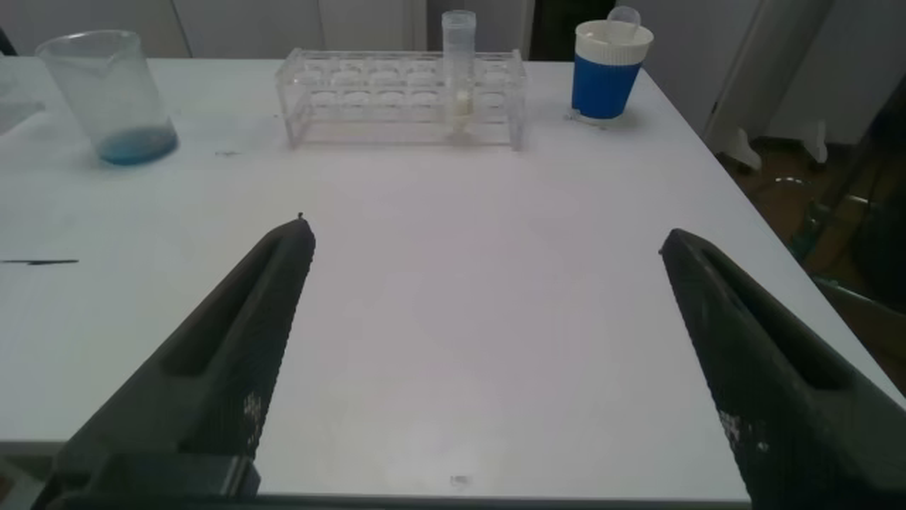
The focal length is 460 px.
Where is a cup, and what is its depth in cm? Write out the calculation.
Position in the image: (609, 63)
Edge pixels: (575, 68), (637, 72)
Span in the image = √((637 − 575)² + (72 − 68)²) = 62 px
Actual span ≈ 6.3 cm
Distance = focal length × actual span ÷ span in the image = 460 × 6.3 ÷ 62 = 46.7 cm
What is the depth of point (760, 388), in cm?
7.9
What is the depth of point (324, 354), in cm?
29.1
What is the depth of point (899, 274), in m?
1.220
